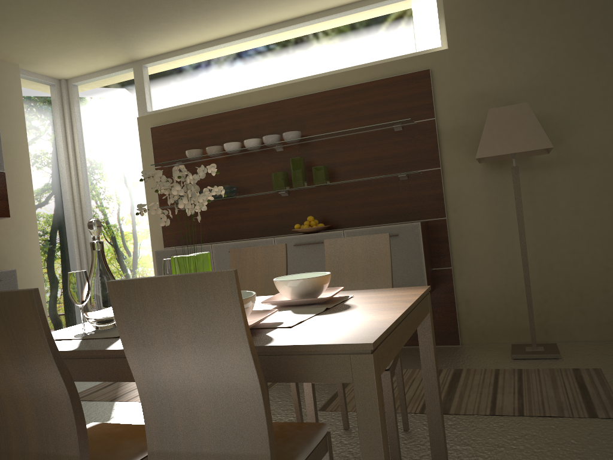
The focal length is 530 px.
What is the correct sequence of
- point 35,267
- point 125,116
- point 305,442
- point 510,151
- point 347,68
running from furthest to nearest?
point 125,116, point 35,267, point 347,68, point 510,151, point 305,442

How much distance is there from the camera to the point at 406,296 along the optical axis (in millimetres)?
2033

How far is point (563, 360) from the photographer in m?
3.61

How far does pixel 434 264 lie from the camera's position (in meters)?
4.35

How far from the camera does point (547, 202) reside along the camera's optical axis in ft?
13.3

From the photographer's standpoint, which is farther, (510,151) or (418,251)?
(418,251)

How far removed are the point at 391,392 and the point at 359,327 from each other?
0.89 metres

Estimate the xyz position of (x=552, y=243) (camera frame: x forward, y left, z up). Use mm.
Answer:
(4056, -1882, -103)

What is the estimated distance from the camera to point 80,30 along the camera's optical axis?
457 cm

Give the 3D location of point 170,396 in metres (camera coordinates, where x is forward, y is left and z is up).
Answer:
(1.37, 0.35, -0.43)

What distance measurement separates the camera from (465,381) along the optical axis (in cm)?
338

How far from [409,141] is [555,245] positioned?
1389mm

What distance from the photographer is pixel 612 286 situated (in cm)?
393

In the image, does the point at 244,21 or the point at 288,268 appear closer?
the point at 288,268

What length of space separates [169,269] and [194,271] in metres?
0.35

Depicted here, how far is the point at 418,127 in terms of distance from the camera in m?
4.34

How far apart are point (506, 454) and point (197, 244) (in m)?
3.52

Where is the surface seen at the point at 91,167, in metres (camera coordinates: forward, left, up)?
(5.79, 2.35, 0.68)

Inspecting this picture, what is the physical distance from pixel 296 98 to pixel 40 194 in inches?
112

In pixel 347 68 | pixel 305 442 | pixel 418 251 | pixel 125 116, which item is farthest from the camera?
pixel 125 116

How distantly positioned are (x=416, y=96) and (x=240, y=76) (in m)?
1.75

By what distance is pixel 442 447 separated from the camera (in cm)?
220

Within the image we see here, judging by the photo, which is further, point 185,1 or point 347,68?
point 347,68
